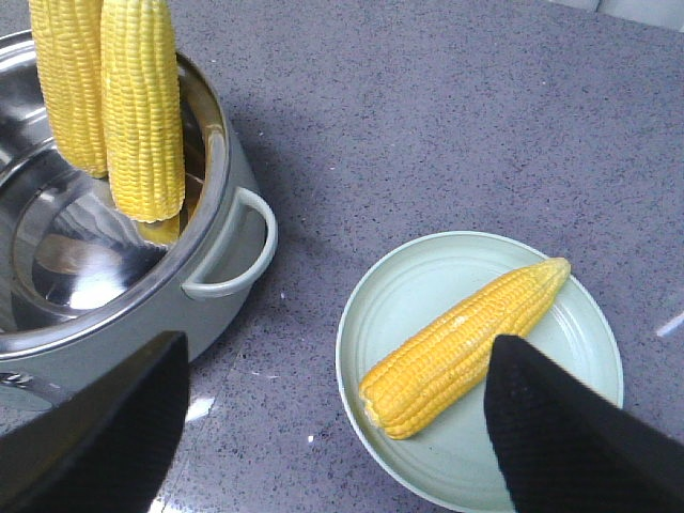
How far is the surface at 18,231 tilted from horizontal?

28°.

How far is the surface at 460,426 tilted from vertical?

87°.

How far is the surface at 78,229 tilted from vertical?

85°.

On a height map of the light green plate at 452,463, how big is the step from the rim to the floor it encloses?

0.021 m.

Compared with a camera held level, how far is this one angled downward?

65°.

